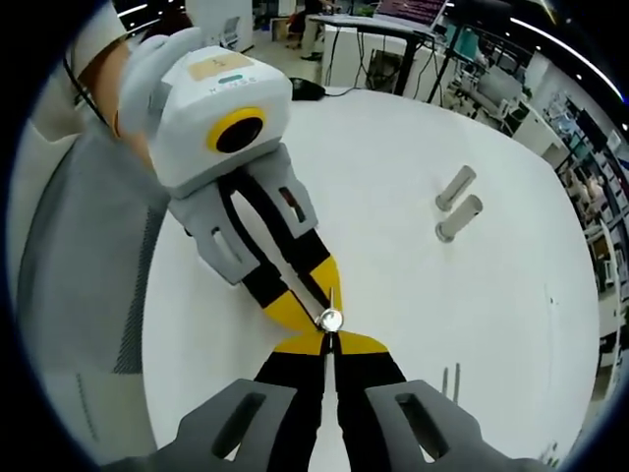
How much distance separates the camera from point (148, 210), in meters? Around 0.191 meters
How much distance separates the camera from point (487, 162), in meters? Around 0.301 meters
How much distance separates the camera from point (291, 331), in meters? Around 0.159 meters
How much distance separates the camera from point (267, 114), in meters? Around 0.072 meters
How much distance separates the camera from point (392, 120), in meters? Around 0.312 meters
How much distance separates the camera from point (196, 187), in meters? Around 0.093 meters
